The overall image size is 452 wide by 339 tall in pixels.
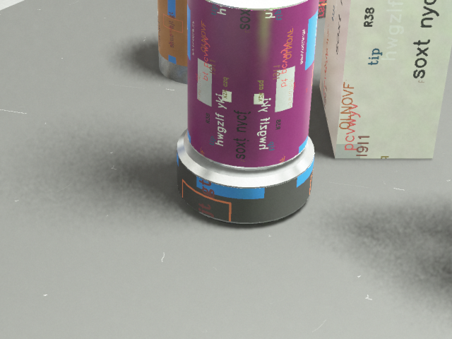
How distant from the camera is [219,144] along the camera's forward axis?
0.56 m

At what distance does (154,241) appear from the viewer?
0.57 m

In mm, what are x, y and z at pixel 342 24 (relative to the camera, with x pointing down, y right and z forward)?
(-92, 74, 613)

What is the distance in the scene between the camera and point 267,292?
53.7 cm

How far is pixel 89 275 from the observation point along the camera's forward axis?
1.790 ft

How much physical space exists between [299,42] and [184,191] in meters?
0.12

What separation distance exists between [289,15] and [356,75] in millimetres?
109

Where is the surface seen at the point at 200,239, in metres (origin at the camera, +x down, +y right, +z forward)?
(0.042, -0.015, 0.574)

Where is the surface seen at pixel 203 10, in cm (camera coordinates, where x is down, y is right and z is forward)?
(-8.6, -1.2, 52.3)

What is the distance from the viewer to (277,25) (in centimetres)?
51.7

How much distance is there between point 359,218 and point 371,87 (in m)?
0.09

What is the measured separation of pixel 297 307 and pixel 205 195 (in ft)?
0.31

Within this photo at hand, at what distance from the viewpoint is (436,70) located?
61.1cm

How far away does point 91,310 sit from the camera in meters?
0.52

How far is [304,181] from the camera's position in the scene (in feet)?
1.93

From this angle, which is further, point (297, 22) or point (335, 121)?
point (335, 121)

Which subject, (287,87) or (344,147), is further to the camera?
(344,147)

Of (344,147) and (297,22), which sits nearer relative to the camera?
(297,22)

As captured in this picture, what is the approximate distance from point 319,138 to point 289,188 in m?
0.10

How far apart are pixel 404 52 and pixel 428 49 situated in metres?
0.01

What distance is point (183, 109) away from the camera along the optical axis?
0.70 metres
